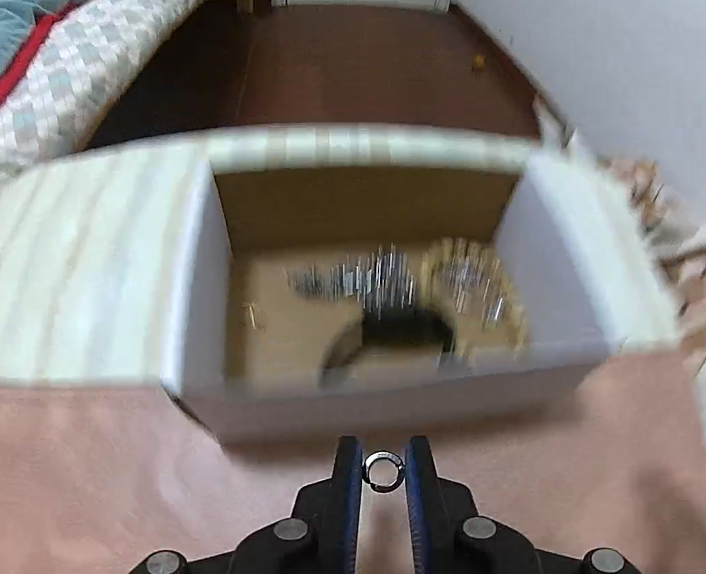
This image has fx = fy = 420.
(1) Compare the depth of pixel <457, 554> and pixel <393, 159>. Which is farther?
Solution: pixel <393, 159>
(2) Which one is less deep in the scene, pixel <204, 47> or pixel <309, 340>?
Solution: pixel <309, 340>
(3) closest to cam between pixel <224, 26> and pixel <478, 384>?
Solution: pixel <478, 384>
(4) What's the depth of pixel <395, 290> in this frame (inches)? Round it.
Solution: 10 inches
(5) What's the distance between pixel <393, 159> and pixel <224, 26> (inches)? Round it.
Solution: 76 inches
